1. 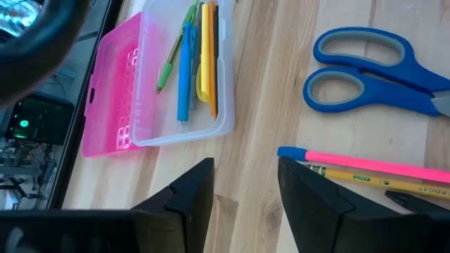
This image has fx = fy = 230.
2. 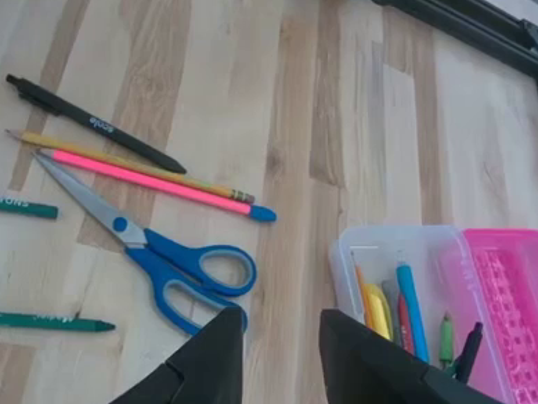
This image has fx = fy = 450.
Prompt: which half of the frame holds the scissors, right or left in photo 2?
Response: left

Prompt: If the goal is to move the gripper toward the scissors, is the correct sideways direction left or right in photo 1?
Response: right

